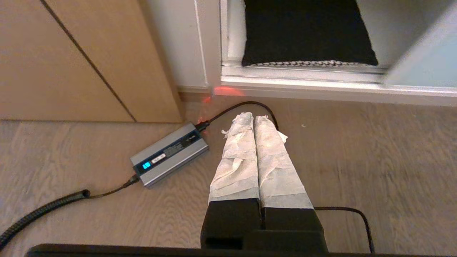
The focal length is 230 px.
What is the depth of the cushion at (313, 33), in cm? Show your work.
Real size ≈ 40.7 cm
Endpoints: (246, 33), (367, 33)
Size in the image = 367 − 246 = 121 px
Distance = focal length × real size ÷ size in the image = 230 × 40.7 ÷ 121 = 77.4 cm
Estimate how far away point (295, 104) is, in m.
0.841
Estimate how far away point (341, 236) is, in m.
0.657
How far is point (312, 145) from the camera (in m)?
0.775
